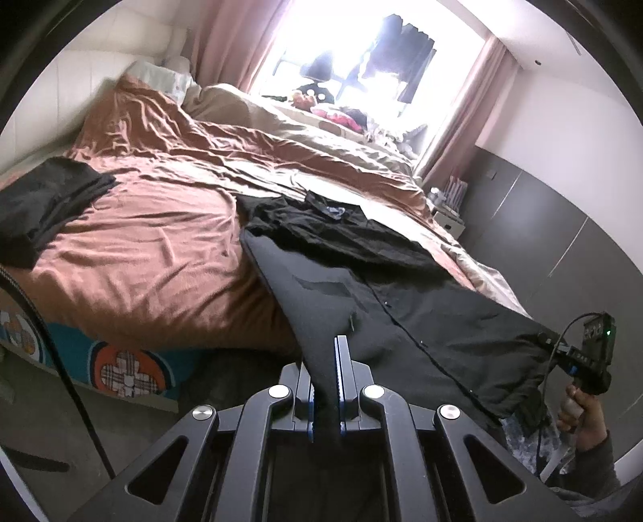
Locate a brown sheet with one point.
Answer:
[153, 249]

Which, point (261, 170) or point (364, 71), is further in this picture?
point (364, 71)

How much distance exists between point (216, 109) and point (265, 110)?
28.0 cm

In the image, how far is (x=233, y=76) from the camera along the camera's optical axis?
1.17 meters

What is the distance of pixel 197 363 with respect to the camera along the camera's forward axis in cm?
29.5

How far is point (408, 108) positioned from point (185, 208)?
9.205ft

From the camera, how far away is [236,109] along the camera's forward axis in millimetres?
962

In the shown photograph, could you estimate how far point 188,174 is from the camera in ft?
1.81

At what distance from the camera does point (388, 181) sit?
1.13 meters

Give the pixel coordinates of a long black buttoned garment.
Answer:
(362, 289)

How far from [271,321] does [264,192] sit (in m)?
0.45

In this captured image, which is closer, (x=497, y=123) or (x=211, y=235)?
(x=211, y=235)

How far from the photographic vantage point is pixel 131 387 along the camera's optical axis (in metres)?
0.28

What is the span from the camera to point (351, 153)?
1.24 meters

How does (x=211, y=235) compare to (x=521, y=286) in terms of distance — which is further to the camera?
(x=521, y=286)

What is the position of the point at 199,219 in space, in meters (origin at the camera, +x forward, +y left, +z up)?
(0.405, 0.226, 0.106)

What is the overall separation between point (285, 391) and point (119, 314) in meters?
0.25

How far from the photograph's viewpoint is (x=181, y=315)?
249 millimetres

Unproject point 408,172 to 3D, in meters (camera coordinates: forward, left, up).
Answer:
(1.390, -0.540, 0.662)
